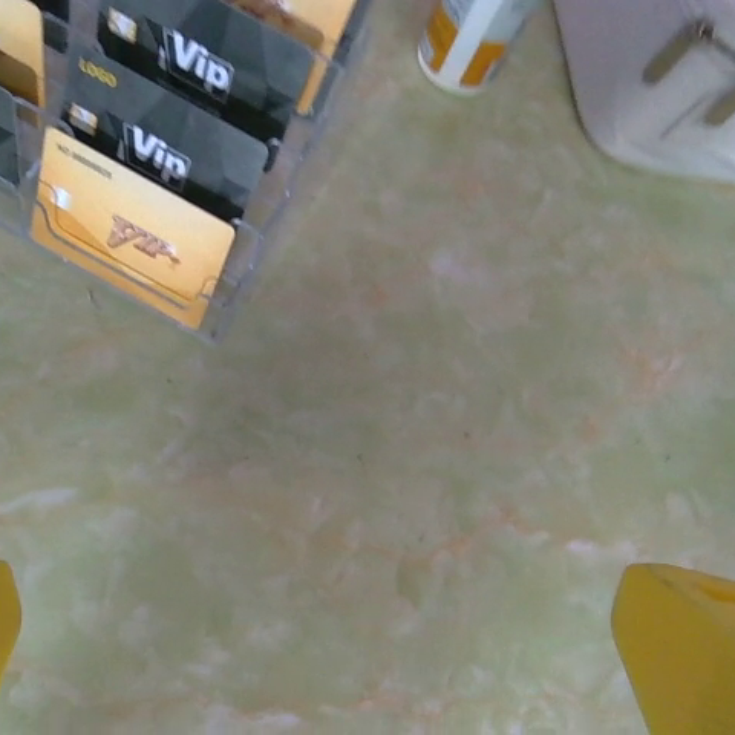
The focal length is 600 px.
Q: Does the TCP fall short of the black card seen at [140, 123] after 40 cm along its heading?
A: no
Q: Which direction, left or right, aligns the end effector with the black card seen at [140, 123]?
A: left
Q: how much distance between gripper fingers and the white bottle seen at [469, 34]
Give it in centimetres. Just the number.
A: 31.4
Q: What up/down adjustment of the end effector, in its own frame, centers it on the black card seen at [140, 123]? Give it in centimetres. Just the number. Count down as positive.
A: -4.1
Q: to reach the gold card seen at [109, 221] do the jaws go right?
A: no
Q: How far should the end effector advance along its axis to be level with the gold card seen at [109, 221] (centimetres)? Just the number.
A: 17.8
